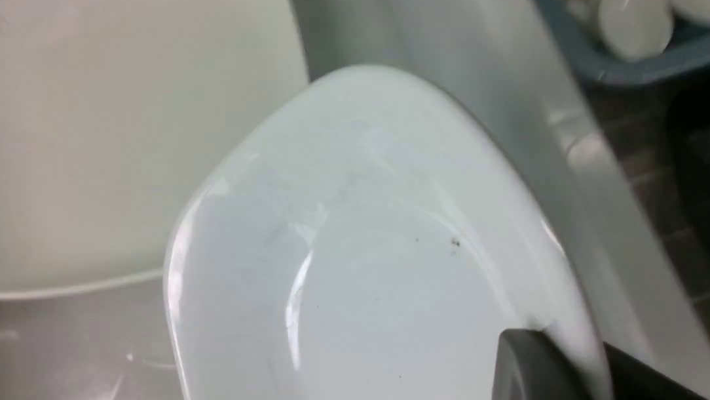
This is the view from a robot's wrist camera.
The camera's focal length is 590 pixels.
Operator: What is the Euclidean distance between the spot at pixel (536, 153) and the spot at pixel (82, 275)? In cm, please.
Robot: 26.2 centimetres.
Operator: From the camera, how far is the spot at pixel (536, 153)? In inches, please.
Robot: 9.3 inches.
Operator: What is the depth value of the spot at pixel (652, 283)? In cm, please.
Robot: 20.8 centimetres.
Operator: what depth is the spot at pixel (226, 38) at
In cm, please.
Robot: 38.0 centimetres.
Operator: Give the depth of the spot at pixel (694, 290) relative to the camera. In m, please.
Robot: 0.339 metres.
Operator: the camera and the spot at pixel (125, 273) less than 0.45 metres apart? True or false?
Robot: True.
